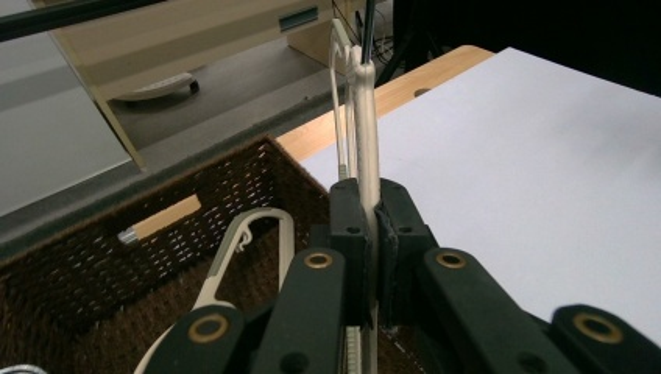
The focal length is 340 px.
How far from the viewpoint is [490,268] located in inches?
14.53

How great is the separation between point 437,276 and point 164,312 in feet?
1.16

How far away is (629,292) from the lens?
0.34 meters

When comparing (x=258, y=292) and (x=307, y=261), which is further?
(x=258, y=292)

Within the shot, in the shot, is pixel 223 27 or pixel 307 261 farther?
pixel 223 27

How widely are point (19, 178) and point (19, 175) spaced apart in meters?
0.01

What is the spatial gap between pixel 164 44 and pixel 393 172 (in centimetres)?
118.4

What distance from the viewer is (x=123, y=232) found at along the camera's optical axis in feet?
1.03

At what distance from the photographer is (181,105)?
1.78 meters

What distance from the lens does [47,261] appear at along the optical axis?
0.916ft

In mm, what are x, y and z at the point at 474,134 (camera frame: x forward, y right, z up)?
(532, 226, 82)

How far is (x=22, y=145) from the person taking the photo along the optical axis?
1.11 m

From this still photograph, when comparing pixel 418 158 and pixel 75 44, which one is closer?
pixel 418 158

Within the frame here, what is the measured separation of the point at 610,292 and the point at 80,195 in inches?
63.06

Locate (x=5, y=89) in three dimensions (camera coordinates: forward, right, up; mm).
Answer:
(1010, -978, 292)

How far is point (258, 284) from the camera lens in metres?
0.36

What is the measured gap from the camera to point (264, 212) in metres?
0.40
